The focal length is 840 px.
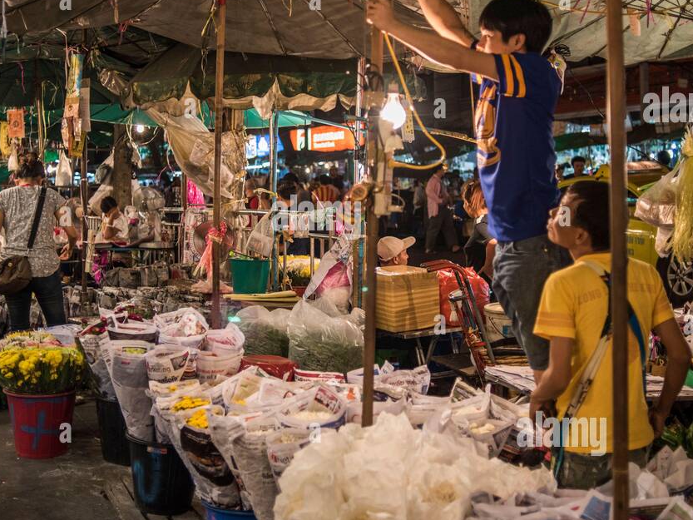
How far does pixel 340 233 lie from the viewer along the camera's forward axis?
8.53 metres

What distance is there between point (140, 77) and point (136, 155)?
832 cm

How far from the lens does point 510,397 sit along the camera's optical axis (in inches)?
242

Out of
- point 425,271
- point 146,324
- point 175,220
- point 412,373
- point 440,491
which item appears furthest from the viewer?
point 175,220

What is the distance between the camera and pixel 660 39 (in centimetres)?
713

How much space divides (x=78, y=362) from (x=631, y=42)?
5.15 meters

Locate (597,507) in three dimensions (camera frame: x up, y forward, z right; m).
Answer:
(-0.83, 2.85, 0.84)

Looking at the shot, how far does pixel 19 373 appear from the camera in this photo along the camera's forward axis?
603 cm

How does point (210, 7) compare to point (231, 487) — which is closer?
point (231, 487)

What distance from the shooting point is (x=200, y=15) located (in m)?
8.13

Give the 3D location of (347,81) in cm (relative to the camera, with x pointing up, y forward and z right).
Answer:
(195, 918, 1)

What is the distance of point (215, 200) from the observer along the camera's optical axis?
6217 millimetres

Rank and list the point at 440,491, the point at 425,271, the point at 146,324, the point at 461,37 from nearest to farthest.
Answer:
the point at 440,491 → the point at 461,37 → the point at 146,324 → the point at 425,271

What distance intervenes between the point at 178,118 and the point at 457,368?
476cm

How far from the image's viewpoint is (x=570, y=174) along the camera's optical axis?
18177 millimetres

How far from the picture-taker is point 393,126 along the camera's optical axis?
12.7ft

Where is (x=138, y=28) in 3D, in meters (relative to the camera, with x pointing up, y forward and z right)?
(2.66, 9.58, -2.39)

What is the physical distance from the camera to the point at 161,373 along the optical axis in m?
4.82

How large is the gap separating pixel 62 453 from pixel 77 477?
548 millimetres

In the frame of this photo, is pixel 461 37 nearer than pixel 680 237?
Yes

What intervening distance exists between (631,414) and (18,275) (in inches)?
224

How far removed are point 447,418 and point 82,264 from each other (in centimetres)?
630
